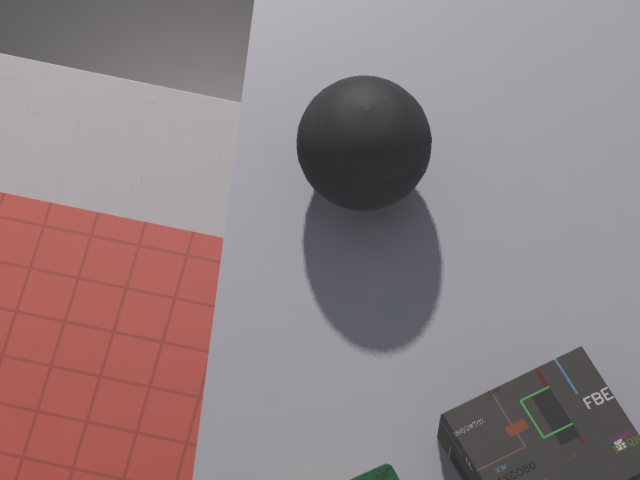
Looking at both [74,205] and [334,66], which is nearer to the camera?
[334,66]

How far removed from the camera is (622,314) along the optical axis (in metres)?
1.09

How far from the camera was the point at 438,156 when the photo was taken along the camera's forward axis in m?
1.13

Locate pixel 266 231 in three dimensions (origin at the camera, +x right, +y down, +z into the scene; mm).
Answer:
(-27, -4, 1104)

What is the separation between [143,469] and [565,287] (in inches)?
14.39

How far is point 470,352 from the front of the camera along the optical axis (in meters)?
1.07

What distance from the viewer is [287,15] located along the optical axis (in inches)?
45.92

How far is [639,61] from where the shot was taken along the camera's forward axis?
3.796ft

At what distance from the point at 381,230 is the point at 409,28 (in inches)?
4.82

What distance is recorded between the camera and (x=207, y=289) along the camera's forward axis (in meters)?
1.41

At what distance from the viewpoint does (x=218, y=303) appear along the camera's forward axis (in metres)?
1.08

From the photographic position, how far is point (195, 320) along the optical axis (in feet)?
4.60

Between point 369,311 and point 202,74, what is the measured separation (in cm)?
122.9

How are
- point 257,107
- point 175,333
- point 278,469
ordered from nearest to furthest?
1. point 278,469
2. point 257,107
3. point 175,333

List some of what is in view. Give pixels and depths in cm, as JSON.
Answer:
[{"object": "ball", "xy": [364, 143], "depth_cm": 105.7}]

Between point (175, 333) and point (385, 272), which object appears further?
point (175, 333)

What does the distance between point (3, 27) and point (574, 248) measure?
131.0 cm

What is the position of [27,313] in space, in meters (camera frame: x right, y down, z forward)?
(-0.185, 0.046, 1.402)
